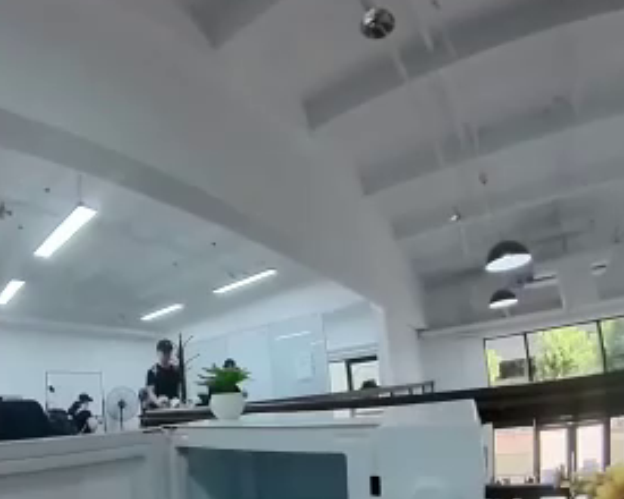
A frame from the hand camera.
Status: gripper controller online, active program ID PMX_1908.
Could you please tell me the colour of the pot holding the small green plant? The pot is white.
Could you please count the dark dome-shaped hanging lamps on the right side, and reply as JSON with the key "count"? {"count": 2}
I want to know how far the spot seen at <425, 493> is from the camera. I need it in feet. 0.9 ft.
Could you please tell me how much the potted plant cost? I'm sorry, but I can't tell its price from the photo.
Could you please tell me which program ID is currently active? PMX_1908
